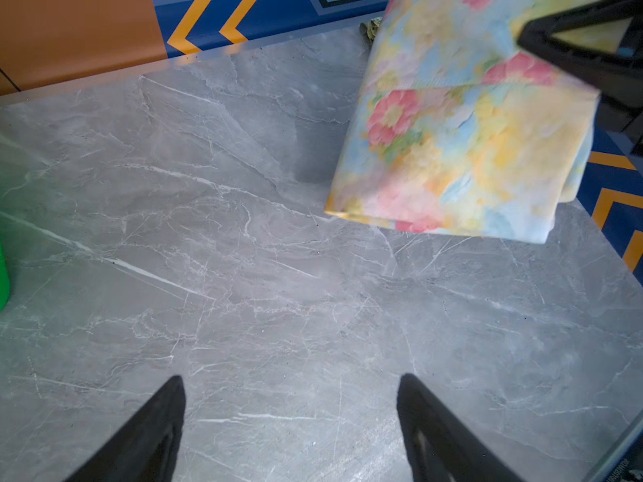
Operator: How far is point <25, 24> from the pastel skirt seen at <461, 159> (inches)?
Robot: Looks like 19 inches.
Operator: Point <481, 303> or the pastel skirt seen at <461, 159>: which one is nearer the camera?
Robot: It looks like the pastel skirt seen at <461, 159> is nearer.
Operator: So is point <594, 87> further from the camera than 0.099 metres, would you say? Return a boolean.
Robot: True
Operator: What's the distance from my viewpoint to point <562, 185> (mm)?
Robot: Depth: 211 millimetres.
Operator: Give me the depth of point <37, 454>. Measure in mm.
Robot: Roughly 225 millimetres from the viewpoint.
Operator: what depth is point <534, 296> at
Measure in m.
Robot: Around 0.43 metres.
